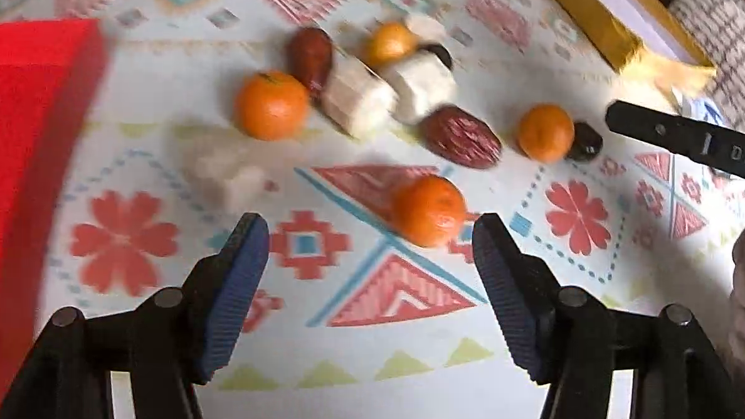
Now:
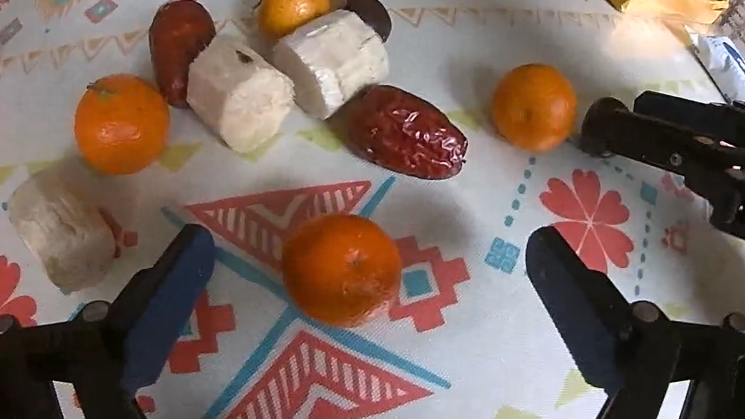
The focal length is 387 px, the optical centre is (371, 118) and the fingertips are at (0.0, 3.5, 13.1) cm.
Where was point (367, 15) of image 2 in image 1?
[442, 58]
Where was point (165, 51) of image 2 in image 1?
[307, 61]
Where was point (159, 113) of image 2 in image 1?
[304, 103]
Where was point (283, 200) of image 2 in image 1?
[381, 171]
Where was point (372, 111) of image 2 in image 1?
[446, 120]
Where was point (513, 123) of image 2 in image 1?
[529, 140]
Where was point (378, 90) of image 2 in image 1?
[451, 108]
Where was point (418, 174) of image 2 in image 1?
[469, 165]
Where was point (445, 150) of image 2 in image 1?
[490, 150]
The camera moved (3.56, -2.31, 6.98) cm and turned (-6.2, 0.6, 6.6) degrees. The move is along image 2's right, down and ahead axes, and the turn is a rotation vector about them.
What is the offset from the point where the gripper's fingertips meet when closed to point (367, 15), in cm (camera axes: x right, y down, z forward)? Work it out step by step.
In image 1: (442, 58)
Lens distortion: small
Corrected for the turn = (442, 58) rotated by (6.2, -0.6, -6.6) degrees = (430, 7)
Shift in x = 430 − 367 = 63 px
Pixels from centre = 430 − 371 = 59 px
Depth = (focal length × move right − pixels from centre × move ahead) ÷ shift = (387 × 3.56 − 59 × 6.98) ÷ 63 = (1377.72 − 411.82) ÷ 63 = 965.9 ÷ 63 = 15.3 cm
Right of the camera = (x − centre x) × depth ÷ focal length = (367 − 371) × 15.3 ÷ 387 = -0.2 cm
Down from the camera = (y − centre y) × depth ÷ focal length = (15 − 118) × 15.3 ÷ 387 = -4.1 cm
From the fingertips = (right, down, depth) − fingertips = (-0.2, -4.1, 15.3) − (0.0, 3.5, 13.1) = (-0.2, -7.6, 2.2) cm
Would closing now pinch that exact spot? no
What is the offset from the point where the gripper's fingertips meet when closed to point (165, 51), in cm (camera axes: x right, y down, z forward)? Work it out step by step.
In image 1: (307, 61)
Lens distortion: too large to triangulate
Depth ≈ 12.8 cm
Right of the camera ≈ -7.7 cm
Down from the camera ≈ -2.5 cm
From the fingertips = (right, down, depth) − fingertips = (-7.7, -2.5, 12.8) − (0.0, 3.5, 13.1) = (-7.7, -6.0, -0.3) cm
Would closing now pinch that exact spot? no
